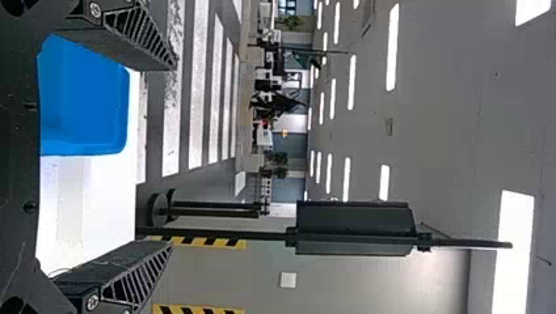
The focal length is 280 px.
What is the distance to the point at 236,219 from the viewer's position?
2.48m

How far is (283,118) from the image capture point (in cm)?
923.3

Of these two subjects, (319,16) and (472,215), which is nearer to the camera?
(472,215)

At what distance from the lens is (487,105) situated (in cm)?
222.4

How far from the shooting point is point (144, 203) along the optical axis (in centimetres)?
210.5

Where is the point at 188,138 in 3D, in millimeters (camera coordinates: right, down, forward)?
(-958, -185, 3006)

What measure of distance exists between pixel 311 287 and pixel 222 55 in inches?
140.18

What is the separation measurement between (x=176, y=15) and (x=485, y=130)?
2811 mm

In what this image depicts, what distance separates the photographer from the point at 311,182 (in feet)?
29.08

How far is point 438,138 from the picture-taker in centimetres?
288.4

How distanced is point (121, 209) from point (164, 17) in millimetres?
2291

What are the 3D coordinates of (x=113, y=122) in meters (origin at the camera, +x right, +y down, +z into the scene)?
(-0.223, -0.045, 0.380)

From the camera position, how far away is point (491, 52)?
220.7 centimetres

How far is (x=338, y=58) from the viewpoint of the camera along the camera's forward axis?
7.18m

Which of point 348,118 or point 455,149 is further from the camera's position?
point 348,118

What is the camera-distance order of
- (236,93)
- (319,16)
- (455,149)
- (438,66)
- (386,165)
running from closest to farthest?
(455,149), (438,66), (386,165), (236,93), (319,16)

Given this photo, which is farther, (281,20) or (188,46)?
(281,20)

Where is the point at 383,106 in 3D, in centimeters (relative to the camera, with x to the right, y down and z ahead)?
(162.0, -75.6, 437.5)

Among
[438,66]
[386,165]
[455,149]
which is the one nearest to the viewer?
[455,149]

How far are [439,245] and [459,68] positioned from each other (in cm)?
181.4

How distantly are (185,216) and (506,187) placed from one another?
2.52 metres

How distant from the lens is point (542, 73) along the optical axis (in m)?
1.77

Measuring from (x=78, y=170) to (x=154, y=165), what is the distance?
6.480 feet
